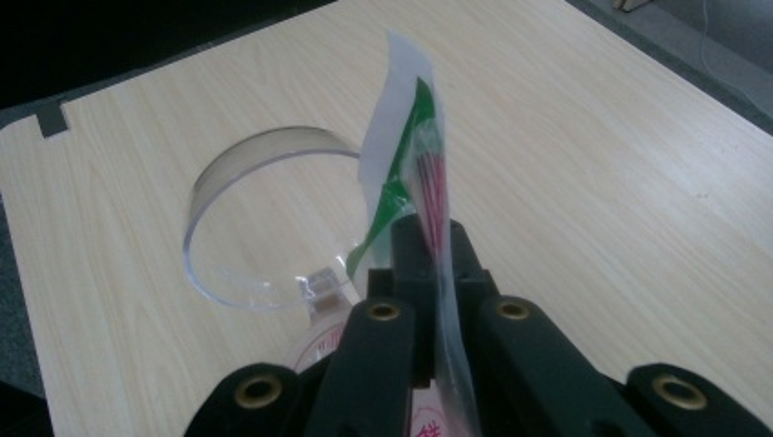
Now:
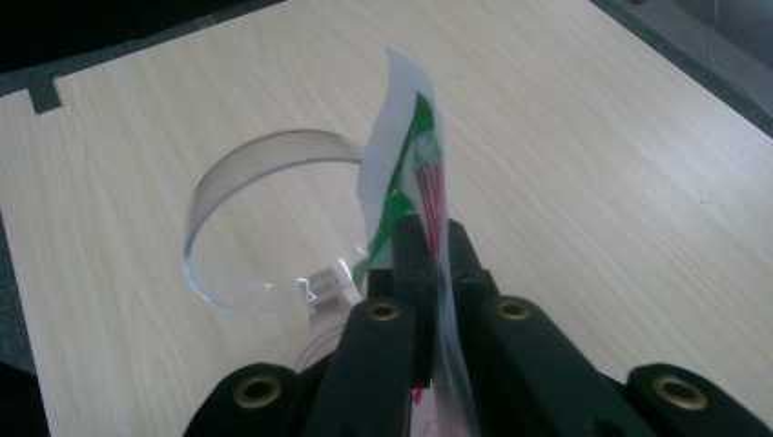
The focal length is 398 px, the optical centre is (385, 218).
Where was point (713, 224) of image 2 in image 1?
[711, 217]
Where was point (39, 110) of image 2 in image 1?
[46, 134]
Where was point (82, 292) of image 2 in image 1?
[89, 306]
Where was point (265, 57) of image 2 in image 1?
[263, 74]
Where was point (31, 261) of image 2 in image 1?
[39, 278]
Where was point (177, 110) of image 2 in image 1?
[179, 128]
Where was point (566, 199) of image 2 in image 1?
[562, 198]
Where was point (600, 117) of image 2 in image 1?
[593, 118]
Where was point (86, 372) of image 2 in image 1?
[93, 385]
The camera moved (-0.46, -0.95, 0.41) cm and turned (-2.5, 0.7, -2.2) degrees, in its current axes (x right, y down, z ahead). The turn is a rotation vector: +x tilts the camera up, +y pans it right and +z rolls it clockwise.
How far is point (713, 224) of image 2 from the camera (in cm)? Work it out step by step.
Match in image 1: (711, 217)
Lens distortion: small
Without the rotation = (711, 217) rotated by (2.5, -0.7, 2.2) degrees = (703, 212)
Shift in y = 212 - 224 = -12 px
Pixels from centre = 212 - 218 = -6 px
Depth = (focal length · move down - pixels from centre · move ahead) / shift = (398 · (-0.95) - (-6) · 0.41) / (-12) = (-378.1 - (-2.46)) / (-12) = -375.64 / (-12) = 31.3 cm
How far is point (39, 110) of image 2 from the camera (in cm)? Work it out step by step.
Match in image 1: (46, 134)
Lens distortion: small
Without the rotation = (46, 134) rotated by (2.5, -0.7, 2.2) degrees = (38, 101)
Shift in y = 101 - 110 = -9 px, too small to triangulate
Estimated depth ≈ 34.5 cm
